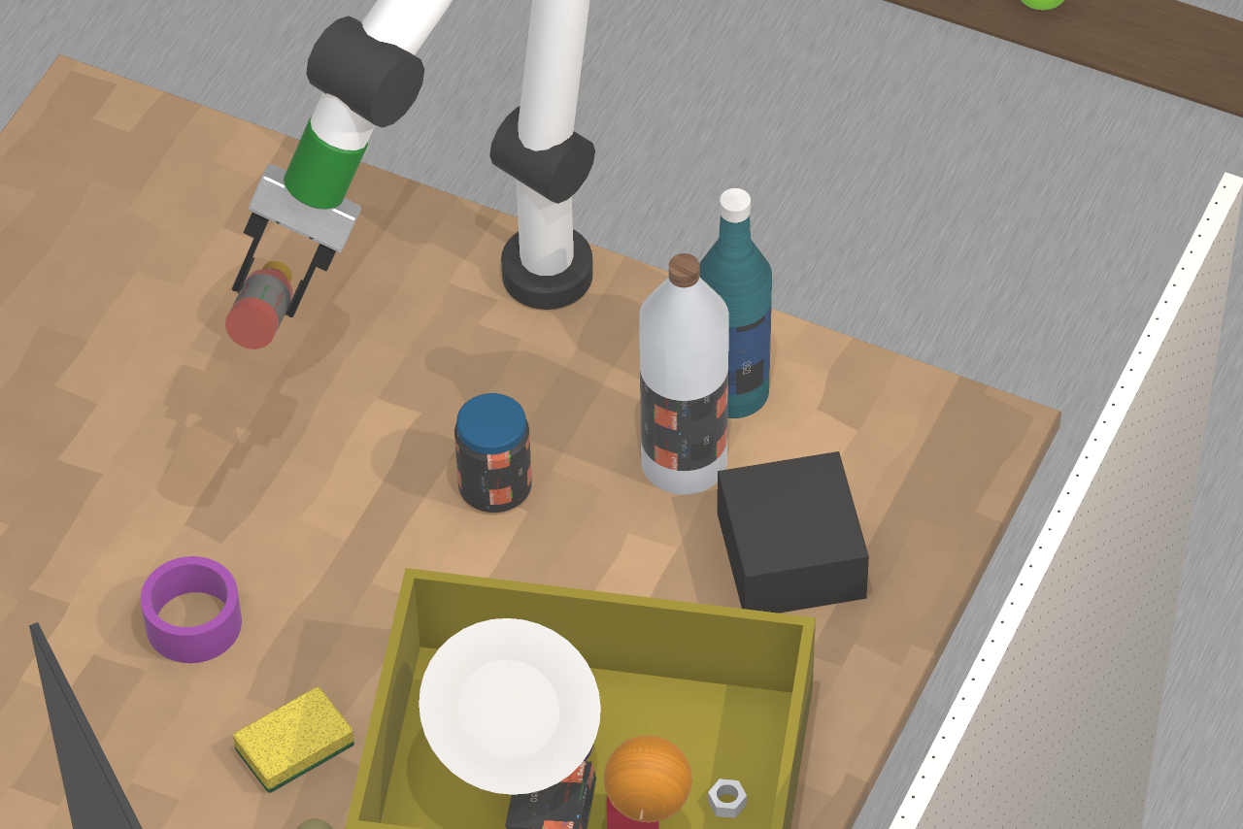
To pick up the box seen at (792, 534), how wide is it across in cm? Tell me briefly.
Around 13 cm across.
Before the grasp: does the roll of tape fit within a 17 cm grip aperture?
Yes.
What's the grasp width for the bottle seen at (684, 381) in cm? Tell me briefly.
roughly 9 cm
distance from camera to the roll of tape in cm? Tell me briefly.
The depth is 419 cm.
